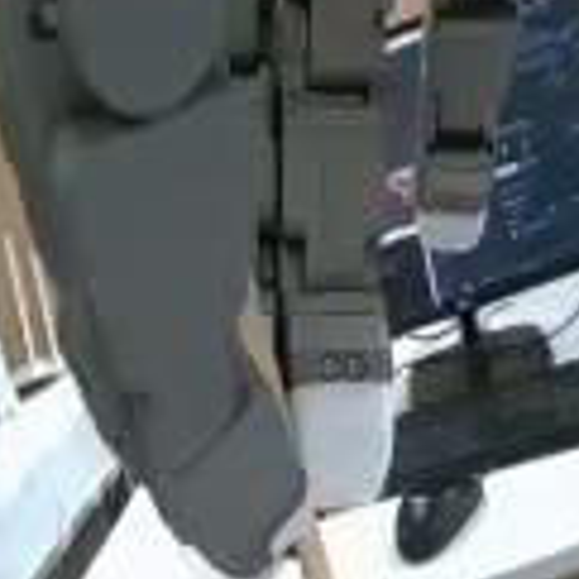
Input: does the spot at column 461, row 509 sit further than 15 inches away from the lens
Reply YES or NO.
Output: YES
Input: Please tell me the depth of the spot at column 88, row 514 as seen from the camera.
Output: 44.1 inches or so.
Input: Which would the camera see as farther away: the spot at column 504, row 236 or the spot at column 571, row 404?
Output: Probably the spot at column 504, row 236.
